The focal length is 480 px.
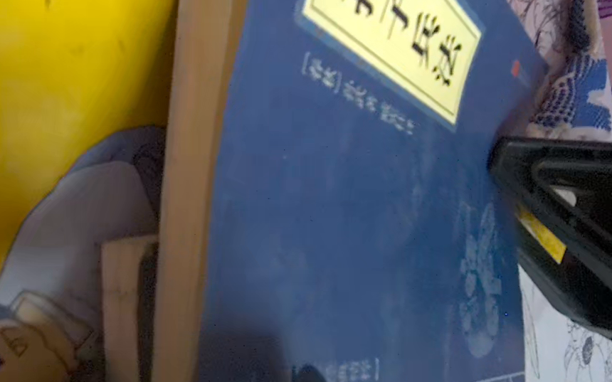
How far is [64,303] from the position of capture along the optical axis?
0.289ft

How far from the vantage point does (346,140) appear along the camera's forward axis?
114mm

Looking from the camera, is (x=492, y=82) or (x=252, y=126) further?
(x=492, y=82)

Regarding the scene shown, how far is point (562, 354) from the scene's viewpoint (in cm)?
35.6

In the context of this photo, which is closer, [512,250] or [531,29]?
[512,250]

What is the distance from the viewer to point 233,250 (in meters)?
0.085

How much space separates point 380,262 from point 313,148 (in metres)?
0.044

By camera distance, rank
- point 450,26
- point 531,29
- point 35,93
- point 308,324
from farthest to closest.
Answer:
point 531,29
point 450,26
point 308,324
point 35,93

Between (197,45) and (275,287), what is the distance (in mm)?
46

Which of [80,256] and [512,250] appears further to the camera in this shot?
[512,250]

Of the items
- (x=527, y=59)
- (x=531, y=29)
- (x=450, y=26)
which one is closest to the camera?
(x=450, y=26)

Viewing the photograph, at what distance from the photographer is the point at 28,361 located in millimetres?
84

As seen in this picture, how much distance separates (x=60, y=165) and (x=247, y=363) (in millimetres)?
48

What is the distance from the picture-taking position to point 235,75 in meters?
0.081

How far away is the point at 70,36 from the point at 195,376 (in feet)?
0.197

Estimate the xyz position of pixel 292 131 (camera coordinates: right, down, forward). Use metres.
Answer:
(-0.003, -0.011, 0.096)

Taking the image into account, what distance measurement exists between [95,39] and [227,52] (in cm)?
2.8

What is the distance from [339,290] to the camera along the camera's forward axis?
11.7 centimetres

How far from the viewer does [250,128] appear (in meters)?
0.086

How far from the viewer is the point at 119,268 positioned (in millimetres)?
90

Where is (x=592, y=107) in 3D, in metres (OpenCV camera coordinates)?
(0.195, -0.059, 0.387)

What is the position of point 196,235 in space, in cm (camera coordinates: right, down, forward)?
(-1.9, 0.7, 8.0)

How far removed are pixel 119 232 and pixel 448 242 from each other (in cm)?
11.5
